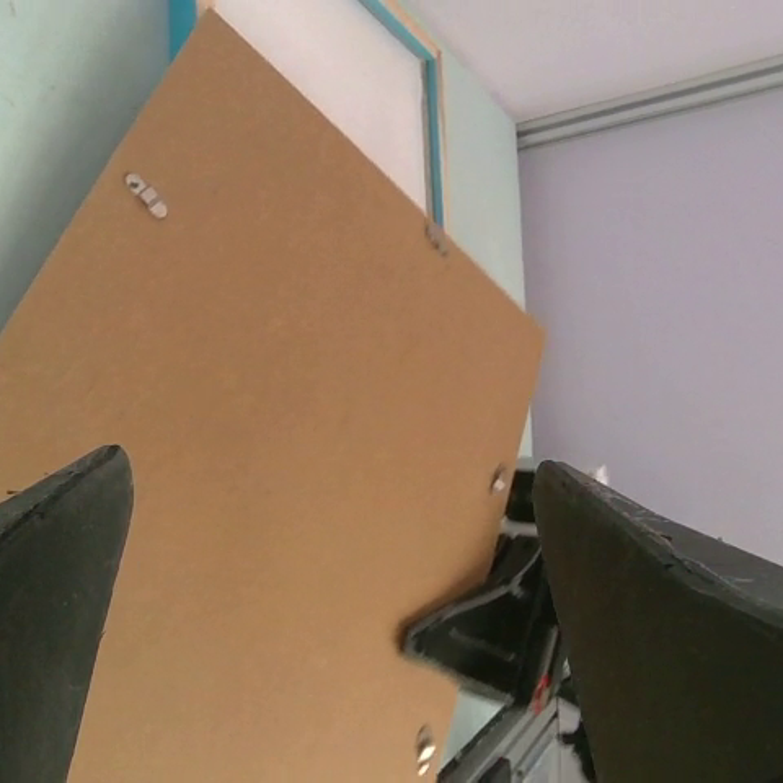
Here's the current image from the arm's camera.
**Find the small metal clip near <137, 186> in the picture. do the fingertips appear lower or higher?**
The fingertips are lower in the picture.

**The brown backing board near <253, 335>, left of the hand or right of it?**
Left, I think.

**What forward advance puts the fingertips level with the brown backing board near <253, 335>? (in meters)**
I'd say 0.156 meters.

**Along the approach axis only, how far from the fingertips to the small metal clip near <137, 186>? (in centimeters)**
Around 18.8 centimeters forward.

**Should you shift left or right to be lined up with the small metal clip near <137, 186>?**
Pretty sure it's left.

